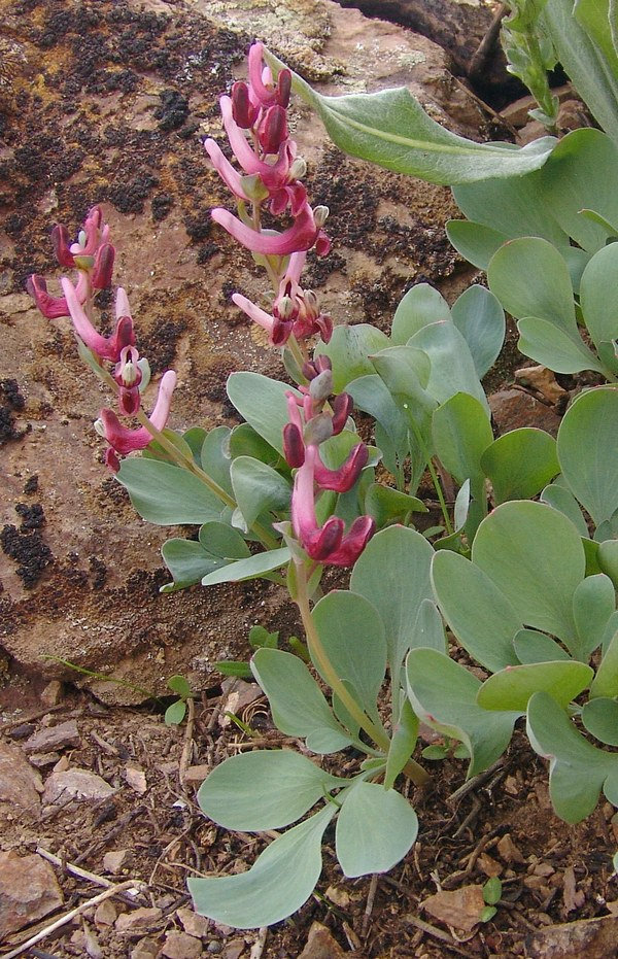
Measure the small stone located at [76, 787] for me, longest side. Reply in plain English. The longest visible dimension of the small stone located at [76, 787] is 0.6 in.
How far should the jaws open to grab the flower cluster located at [272, 194]? Reply in plain English. The real-world width of the flower cluster located at [272, 194] is close to 0.9 in.
What's the distance from my viewpoint to the small stone located at [76, 787]? Reply in plain English. Seen from the camera, the small stone located at [76, 787] lies at a depth of 12.4 in.
How wide is the magenta flower located at [333, 527] where the fingers would close on it? Reply in plain English. The magenta flower located at [333, 527] is approximately 0.5 in in width.
distance camera the green leaf located at [413, 137]
Reply in plain English. The distance from the camera to the green leaf located at [413, 137] comes out to 13.1 in.
